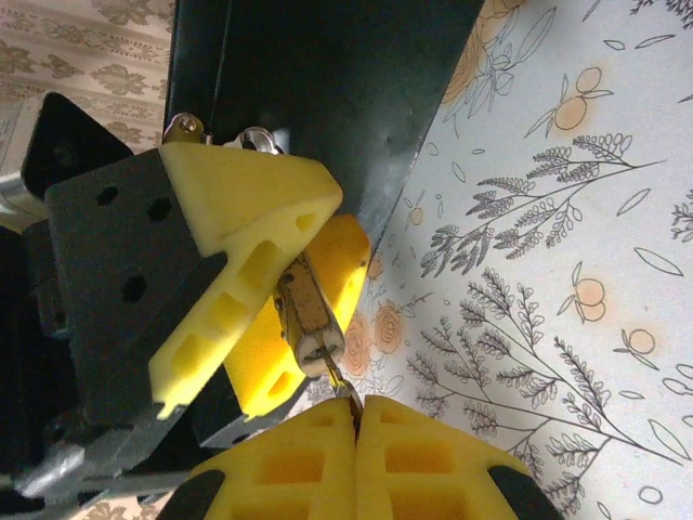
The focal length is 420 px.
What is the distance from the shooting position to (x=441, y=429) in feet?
0.245

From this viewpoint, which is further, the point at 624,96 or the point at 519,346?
the point at 519,346

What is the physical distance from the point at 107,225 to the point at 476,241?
0.138 meters

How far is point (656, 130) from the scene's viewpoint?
4.64 inches

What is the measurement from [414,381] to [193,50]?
17.2 centimetres

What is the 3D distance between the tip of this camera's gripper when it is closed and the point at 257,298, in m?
0.035

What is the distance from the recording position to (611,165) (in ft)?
0.423

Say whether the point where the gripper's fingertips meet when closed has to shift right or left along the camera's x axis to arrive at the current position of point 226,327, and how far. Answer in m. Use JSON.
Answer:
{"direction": "left", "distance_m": 0.028}

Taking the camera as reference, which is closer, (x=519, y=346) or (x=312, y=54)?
(x=312, y=54)

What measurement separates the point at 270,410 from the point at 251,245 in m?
0.063

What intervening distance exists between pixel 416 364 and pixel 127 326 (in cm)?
16.0

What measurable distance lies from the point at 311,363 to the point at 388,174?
0.289 ft

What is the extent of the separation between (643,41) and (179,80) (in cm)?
13.6

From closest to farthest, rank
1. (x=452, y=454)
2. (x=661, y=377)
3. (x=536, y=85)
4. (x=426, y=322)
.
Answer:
(x=452, y=454)
(x=661, y=377)
(x=536, y=85)
(x=426, y=322)

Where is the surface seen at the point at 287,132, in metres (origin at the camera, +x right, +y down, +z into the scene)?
(-0.021, -0.042, 0.139)

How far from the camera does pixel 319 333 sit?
9.4 centimetres

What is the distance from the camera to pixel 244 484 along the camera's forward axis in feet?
0.197

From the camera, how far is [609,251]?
12.8 cm

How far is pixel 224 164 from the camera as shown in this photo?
9.4 centimetres

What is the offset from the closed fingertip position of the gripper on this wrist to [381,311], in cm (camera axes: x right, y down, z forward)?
(1.7, -0.6, 15.0)

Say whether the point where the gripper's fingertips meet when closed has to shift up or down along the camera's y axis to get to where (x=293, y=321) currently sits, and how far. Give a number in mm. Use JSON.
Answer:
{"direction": "up", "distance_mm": 22}

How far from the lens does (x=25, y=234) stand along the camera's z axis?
4.22 inches

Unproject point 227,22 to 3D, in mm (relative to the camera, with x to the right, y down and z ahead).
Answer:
(-33, -65, 115)

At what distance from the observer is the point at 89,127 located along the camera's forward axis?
5.92 inches

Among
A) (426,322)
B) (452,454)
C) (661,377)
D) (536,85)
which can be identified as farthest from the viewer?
(426,322)

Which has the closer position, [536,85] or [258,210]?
[258,210]

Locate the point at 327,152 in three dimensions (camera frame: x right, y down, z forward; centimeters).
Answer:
(-0.8, -3.8, 14.9)
